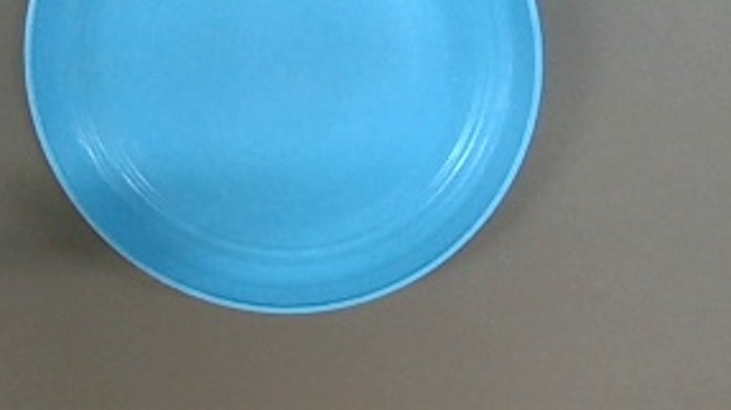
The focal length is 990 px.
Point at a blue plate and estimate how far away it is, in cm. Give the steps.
Pixel: (281, 31)
Edges: (26, 57), (541, 57)
Size in the image = 541 - 26 = 515 px
Real size ≈ 19.5 cm
Distance from the camera = focal length · real size / size in the image = 990 · 19.5 / 515 = 37.5 cm
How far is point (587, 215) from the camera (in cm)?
41.3
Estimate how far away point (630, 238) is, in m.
0.416
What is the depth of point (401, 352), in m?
0.444
